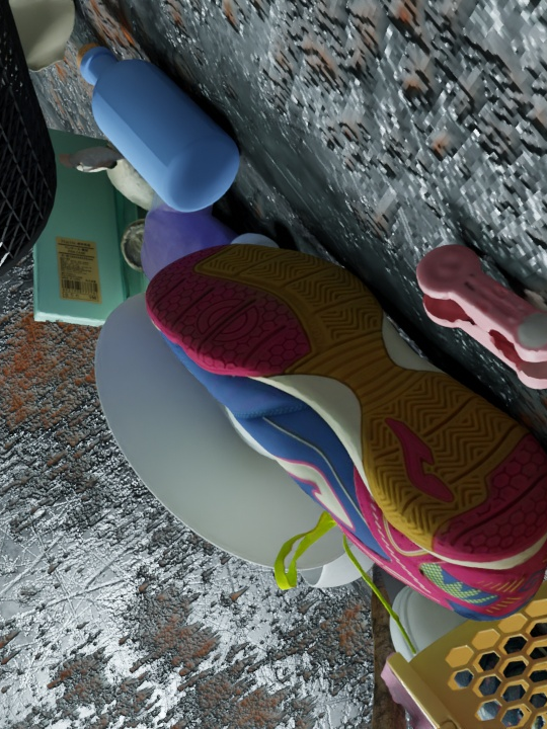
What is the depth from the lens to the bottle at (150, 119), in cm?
51.5
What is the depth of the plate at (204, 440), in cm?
63.4
